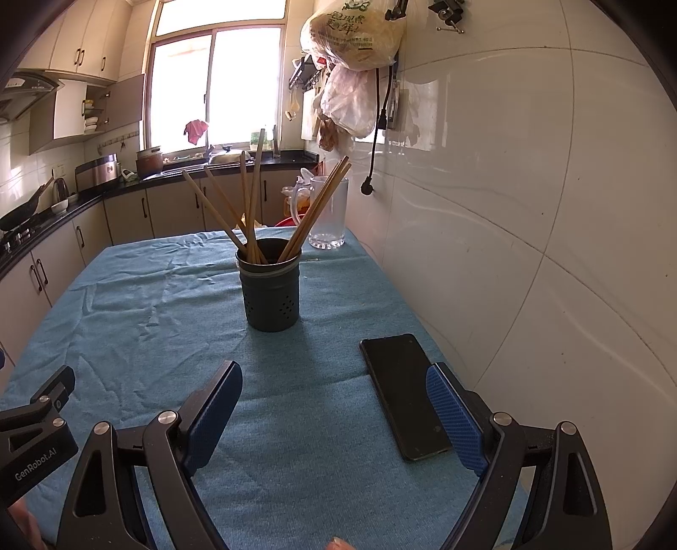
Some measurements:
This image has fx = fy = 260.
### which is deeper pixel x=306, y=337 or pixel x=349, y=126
It's pixel x=349, y=126.

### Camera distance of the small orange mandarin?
The camera can't see the small orange mandarin from here.

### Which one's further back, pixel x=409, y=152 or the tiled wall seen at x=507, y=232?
The farther one is pixel x=409, y=152.

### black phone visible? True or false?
True

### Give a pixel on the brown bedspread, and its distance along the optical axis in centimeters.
I don't see any brown bedspread in this image.

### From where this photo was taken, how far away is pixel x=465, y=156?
Its depth is about 36.2cm.

